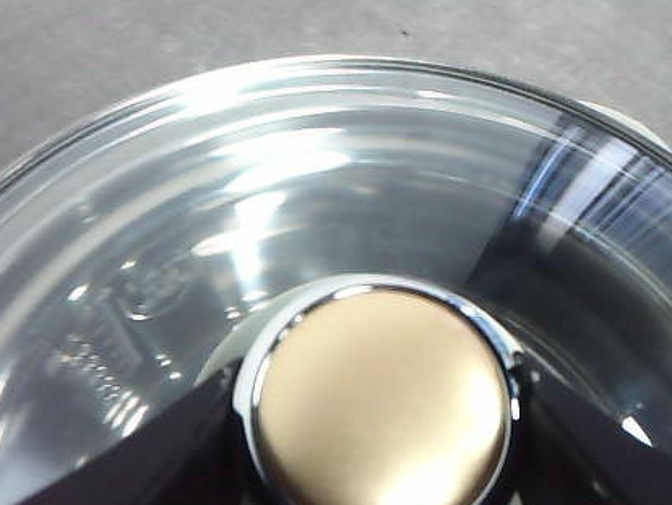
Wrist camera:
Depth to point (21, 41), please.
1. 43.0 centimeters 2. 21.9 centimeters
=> 1. 43.0 centimeters
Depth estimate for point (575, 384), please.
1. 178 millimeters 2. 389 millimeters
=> 1. 178 millimeters
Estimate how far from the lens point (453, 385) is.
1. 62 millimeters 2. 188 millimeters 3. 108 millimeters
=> 3. 108 millimeters
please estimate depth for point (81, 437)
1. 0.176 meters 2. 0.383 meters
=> 1. 0.176 meters
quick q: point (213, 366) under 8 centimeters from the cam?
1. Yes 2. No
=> 2. No
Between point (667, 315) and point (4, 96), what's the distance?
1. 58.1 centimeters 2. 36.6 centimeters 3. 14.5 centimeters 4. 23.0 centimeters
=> 2. 36.6 centimeters
